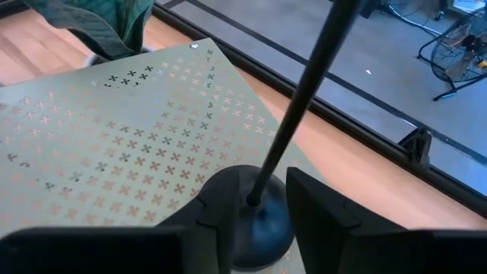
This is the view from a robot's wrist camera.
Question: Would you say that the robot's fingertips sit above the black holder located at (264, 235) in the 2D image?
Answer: Yep.

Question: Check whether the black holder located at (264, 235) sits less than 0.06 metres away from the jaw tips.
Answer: Yep.

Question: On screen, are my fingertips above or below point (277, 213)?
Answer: Above.

